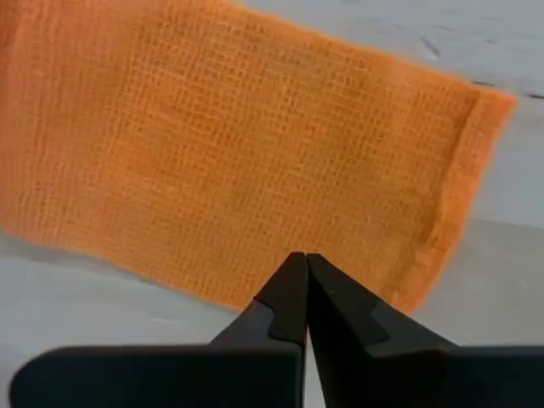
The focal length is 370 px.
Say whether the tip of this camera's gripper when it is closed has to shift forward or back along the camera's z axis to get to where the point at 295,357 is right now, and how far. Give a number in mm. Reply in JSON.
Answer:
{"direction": "back", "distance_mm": 73}

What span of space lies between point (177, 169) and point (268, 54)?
4.8cm

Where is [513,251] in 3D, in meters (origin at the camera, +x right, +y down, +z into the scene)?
(0.080, 0.016, 0.121)

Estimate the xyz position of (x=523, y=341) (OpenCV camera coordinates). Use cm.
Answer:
(8.9, 4.9, 12.9)

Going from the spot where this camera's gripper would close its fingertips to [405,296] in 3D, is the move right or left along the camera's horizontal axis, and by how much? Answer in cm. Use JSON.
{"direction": "right", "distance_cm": 3.6}

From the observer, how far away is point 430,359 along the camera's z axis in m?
0.039

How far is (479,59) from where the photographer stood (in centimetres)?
10.7

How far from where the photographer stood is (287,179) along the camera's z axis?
12.4 cm

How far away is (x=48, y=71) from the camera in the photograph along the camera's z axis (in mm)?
123

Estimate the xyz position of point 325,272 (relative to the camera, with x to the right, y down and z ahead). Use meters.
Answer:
(0.013, 0.017, 0.092)

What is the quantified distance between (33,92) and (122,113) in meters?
0.032

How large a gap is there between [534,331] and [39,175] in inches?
7.31

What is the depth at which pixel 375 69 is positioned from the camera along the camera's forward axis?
11.1cm

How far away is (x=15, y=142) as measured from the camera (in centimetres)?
13.1

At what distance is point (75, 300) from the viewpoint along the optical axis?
148 mm

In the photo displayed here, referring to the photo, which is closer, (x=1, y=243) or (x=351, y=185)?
(x=351, y=185)

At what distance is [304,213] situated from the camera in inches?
4.97

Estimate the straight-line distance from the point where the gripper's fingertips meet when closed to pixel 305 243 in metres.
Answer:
0.021

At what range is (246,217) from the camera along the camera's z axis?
12.9 centimetres

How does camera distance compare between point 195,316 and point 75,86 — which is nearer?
point 75,86

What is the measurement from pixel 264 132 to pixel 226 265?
0.051m

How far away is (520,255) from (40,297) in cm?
18.1

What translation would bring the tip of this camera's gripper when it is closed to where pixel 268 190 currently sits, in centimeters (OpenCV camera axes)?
(-1.2, -2.3, 1.7)
